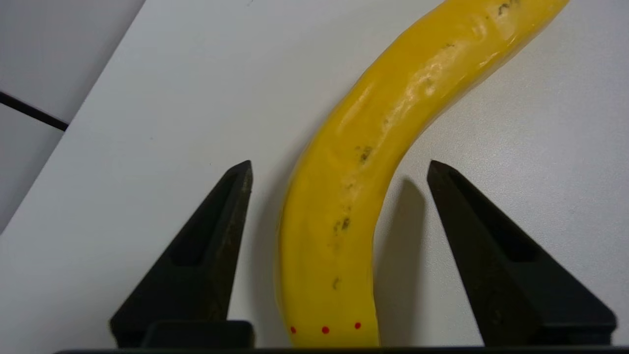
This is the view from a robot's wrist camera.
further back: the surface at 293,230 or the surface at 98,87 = surface at 98,87
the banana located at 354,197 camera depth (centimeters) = 10.6
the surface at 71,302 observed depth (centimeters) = 14.5
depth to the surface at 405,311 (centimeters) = 13.6
